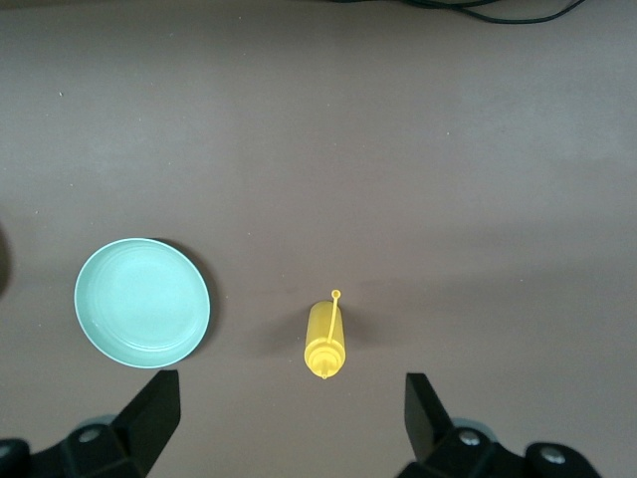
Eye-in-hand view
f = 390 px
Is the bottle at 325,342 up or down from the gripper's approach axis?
down

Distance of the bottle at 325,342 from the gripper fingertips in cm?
28.2 centimeters

